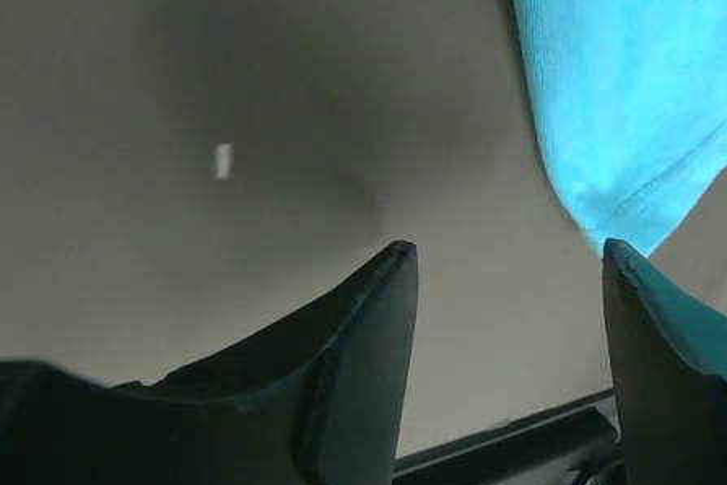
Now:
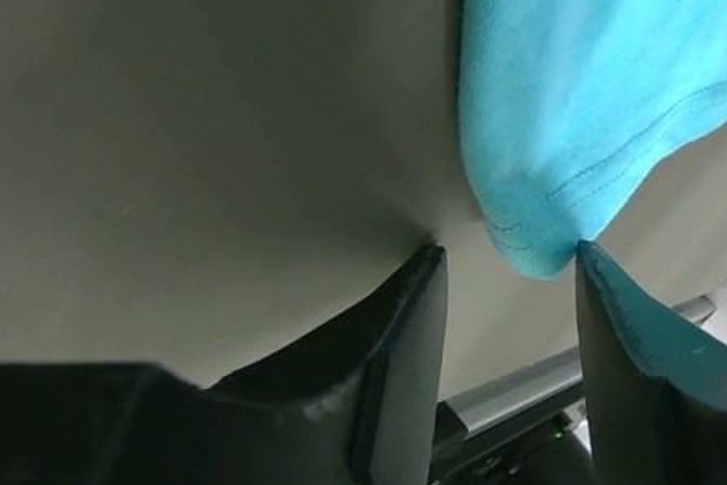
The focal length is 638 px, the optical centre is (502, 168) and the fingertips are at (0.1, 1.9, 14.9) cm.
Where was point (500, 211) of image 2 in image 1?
[583, 219]
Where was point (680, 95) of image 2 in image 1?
[726, 114]
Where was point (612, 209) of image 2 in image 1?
[681, 210]
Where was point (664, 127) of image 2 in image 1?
[718, 141]
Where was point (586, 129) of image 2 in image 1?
[644, 150]
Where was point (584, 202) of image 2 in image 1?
[654, 206]
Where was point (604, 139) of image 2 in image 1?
[662, 155]
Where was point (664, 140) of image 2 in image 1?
[721, 151]
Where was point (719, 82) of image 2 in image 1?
out of view
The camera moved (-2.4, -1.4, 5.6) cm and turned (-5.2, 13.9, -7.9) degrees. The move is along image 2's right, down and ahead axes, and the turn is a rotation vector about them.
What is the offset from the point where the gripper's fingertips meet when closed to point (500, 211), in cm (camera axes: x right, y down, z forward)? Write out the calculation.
Match in image 1: (583, 219)
Lens distortion: small
Without the rotation = (583, 219) rotated by (5.2, -13.9, 7.9) degrees = (424, 161)
Parallax in x = 424 - 500 = -76 px
Pixels from centre = 424 - 502 = -78 px
Depth = (focal length * move right - pixels from centre * move ahead) / parallax = (638 * (-2.4) - (-78) * 5.6) / (-76) = (-1531.2 - (-436.8)) / (-76) = -1094.4 / (-76) = 14.4 cm
Right of the camera = (x - centre x) * depth / focal length = (500 - 502) * 14.4 / 638 = 0.0 cm
Down from the camera = (y - centre y) * depth / focal length = (211 - 168) * 14.4 / 638 = 1.0 cm
From the fingertips = (right, down, depth) - fingertips = (0.0, 1.0, 14.4) - (0.1, 1.9, 14.9) = (-0.1, -0.9, -0.5) cm
If I closed now, would that point be between the fingertips? maybe
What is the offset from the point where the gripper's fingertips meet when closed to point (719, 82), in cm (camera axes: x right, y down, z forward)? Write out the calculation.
Match in image 1: out of view, so can't triangulate
Depth ≈ 17.0 cm
Right of the camera = (x - centre x) * depth / focal length = (719 - 502) * 17.0 / 638 = 5.8 cm
Down from the camera = (y - centre y) * depth / focal length = (82 - 168) * 17.0 / 638 = -2.3 cm
From the fingertips = (right, down, depth) - fingertips = (5.8, -2.3, 17.0) - (0.1, 1.9, 14.9) = (5.7, -4.2, 2.1) cm
If I closed now, would that point be between the fingertips? no
